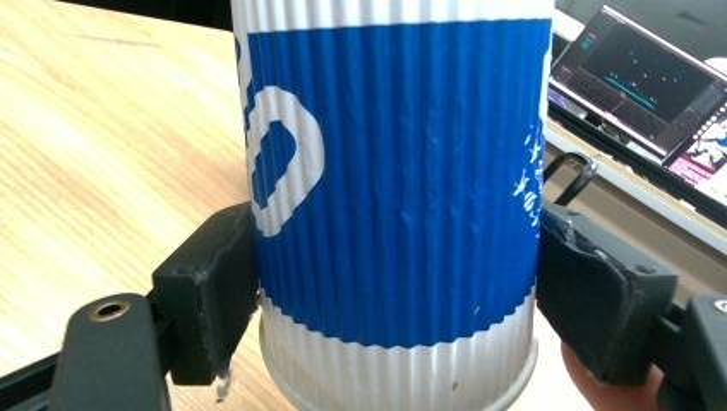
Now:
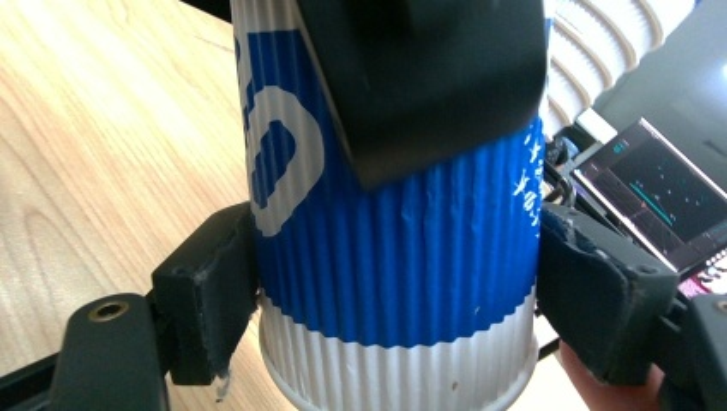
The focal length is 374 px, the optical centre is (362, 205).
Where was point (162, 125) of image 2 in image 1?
[35, 141]
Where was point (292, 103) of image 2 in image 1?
moved
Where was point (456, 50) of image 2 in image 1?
moved
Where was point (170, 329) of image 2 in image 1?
on the gripper
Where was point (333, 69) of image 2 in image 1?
moved
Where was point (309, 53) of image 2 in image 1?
moved
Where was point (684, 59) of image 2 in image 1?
out of view
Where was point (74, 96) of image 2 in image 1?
out of view
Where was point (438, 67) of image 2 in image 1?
moved
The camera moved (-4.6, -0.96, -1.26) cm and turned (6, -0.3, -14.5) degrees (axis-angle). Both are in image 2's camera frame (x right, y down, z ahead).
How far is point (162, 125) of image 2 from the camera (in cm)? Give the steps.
Match in image 1: (35, 141)
Lens distortion: small
Corrected for the turn = (35, 141) rotated by (-6, 0.3, 14.5) degrees = (67, 104)
Disparity in x = 67 - 162 = -95 px
Pixels from centre = 67 - 362 = -295 px
Depth = (focal length · move right - pixels from centre · move ahead) / disparity = (374 · (-4.6) - (-295) · (-1.26)) / (-95) = (-1720.4 - 371.7) / (-95) = -2092.1 / (-95) = 22.0 cm
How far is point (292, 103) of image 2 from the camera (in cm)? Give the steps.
Match in image 1: it moved, so can't triangulate
Depth ≈ 6.0 cm
